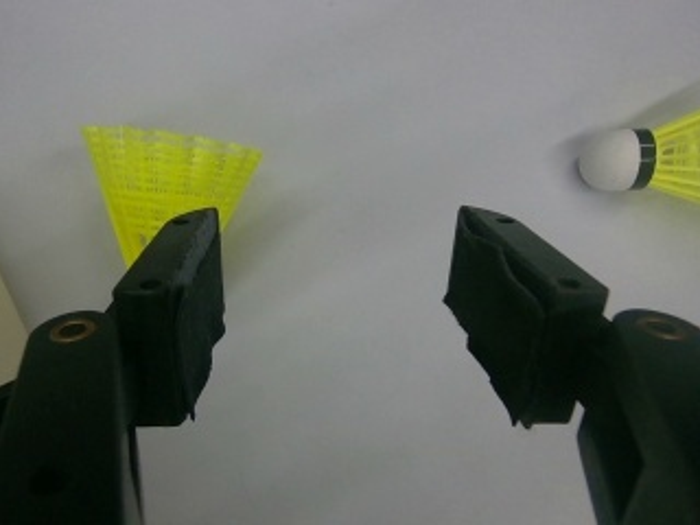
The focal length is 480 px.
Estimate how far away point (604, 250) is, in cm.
21.7
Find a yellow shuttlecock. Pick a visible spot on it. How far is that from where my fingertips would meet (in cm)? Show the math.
Where the fingertips would meet: at (327, 242), depth ≈ 10.8 cm
Yellow shuttlecock: at (169, 173), depth ≈ 15.3 cm
Ahead = object depth - fingertip depth = 15.3 - 10.8 = 4.5 cm
Right of the fingertips ≈ -4.9 cm
Down from the fingertips ≈ -2.4 cm
Distance = sqrt(ahead^2 + right^2 + down^2) = sqrt(4.5^2 + (-4.9)^2 + (-2.4)^2) = 7.1 cm
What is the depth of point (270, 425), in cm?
19.5
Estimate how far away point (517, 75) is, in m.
0.226
